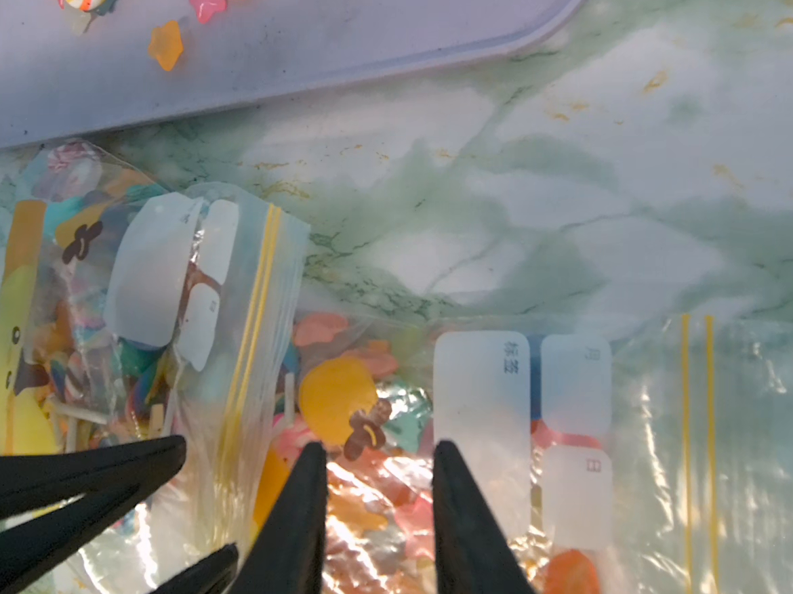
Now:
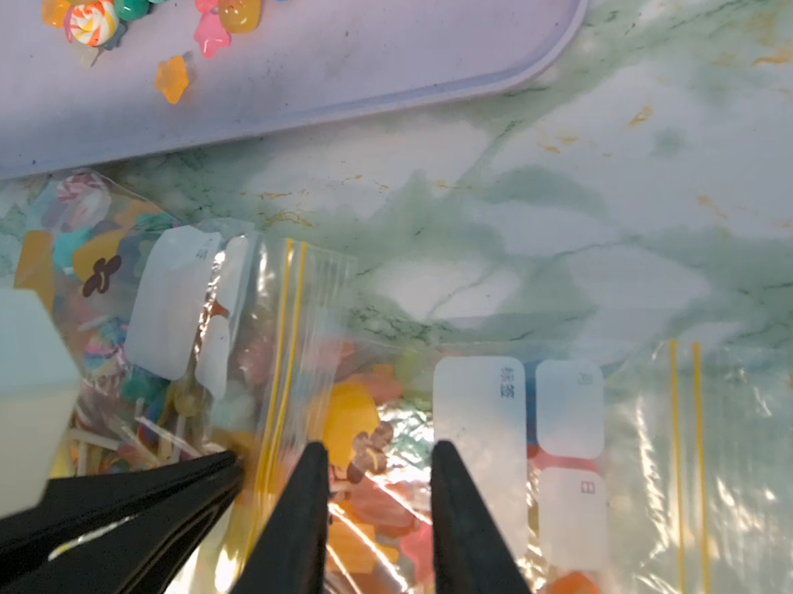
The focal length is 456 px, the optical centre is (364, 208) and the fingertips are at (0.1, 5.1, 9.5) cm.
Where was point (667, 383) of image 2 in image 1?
[677, 359]
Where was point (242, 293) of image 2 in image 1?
[231, 262]
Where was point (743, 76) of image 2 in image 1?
[766, 38]
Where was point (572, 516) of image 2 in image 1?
[576, 495]
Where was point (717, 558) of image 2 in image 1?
[725, 537]
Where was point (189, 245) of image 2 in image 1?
[174, 211]
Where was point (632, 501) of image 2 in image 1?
[639, 480]
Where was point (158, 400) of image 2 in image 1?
[149, 373]
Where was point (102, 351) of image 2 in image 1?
[92, 322]
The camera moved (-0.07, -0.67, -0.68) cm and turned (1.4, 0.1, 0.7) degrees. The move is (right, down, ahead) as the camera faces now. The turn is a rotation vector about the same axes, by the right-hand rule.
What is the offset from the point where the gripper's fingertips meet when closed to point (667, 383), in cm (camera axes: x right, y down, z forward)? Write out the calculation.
Same point in image 1: (677, 359)
Lens distortion: small, but non-square pixels can throw off triangulation
Estimated depth: about 13.9 cm
Right of the camera: about 9.2 cm
Down from the camera: about 5.0 cm
From the fingertips = (right, down, depth) - fingertips = (9.2, 5.0, 13.9) - (0.1, 5.1, 9.5) = (9.1, -0.1, 4.4) cm
Is that point where the fingertips would close? no
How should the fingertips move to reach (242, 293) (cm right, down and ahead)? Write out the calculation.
Same point in image 1: (231, 262)
Lens distortion: small, but non-square pixels can throw off triangulation
Estimated depth: about 17.3 cm
Right of the camera: about -4.6 cm
Down from the camera: about 3.0 cm
From the fingertips = (right, down, depth) - fingertips = (-4.6, 3.0, 17.3) - (0.1, 5.1, 9.5) = (-4.7, -2.1, 7.8) cm
Is that point where the fingertips would close? no
